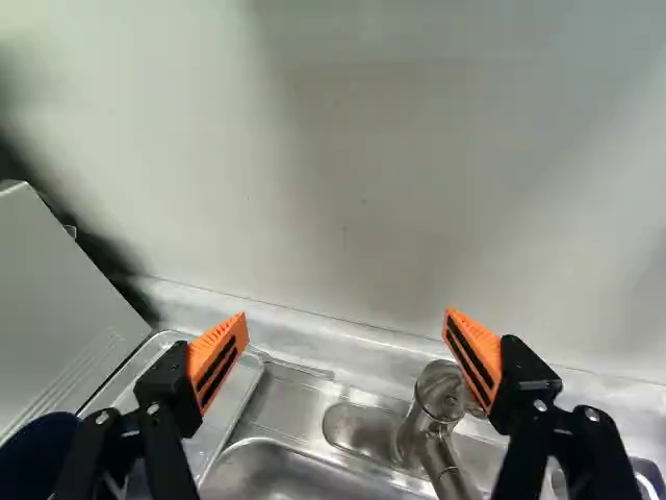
[INFO] the wall @ x=343, y=186 distance to camera: 24.5 centimeters
[INFO] the point at x=119, y=136 distance to camera: 28.1 centimeters
[INFO] the point at x=535, y=166 distance to camera: 18.9 centimeters
[INFO] the point at x=479, y=398 distance to camera: 13.3 centimeters
[INFO] the point at x=204, y=340 distance to camera: 14.0 centimeters
[INFO] the point at x=429, y=240 distance to camera: 25.6 centimeters
